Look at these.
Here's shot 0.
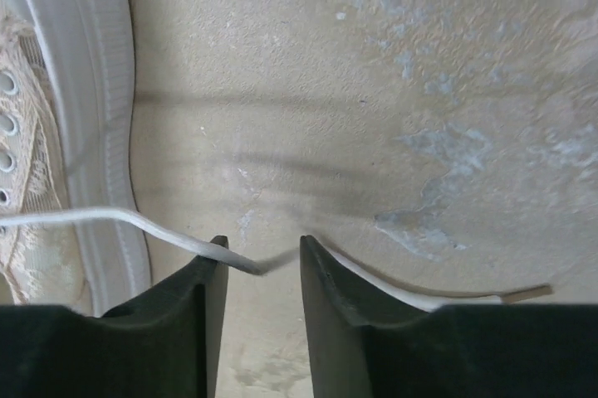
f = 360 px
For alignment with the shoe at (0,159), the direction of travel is left.
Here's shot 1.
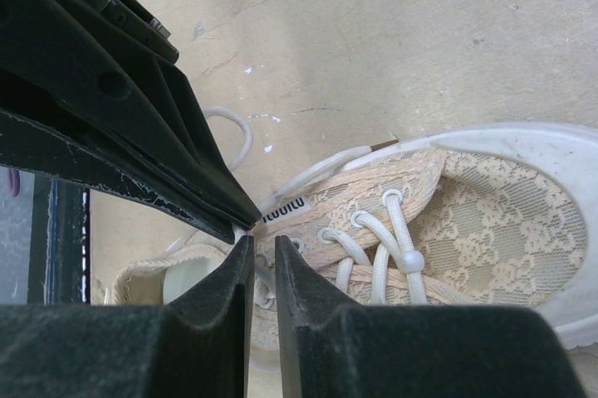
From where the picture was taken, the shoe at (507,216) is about 13.4 cm away.
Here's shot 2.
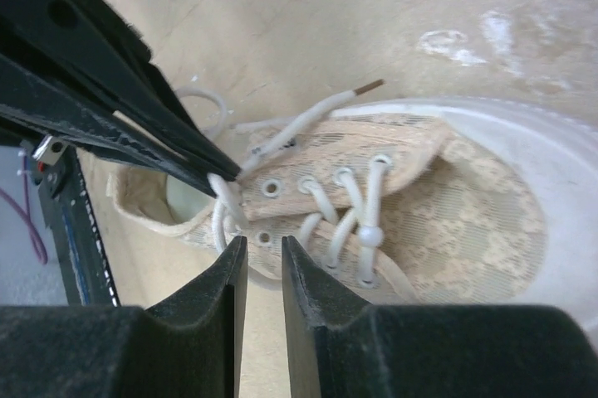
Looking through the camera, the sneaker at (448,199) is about 13.5 cm away.
